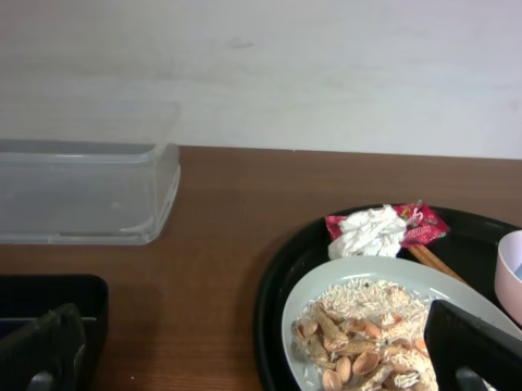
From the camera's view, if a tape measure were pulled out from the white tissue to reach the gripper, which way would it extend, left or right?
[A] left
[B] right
A
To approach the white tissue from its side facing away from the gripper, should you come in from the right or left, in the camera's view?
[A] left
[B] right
B
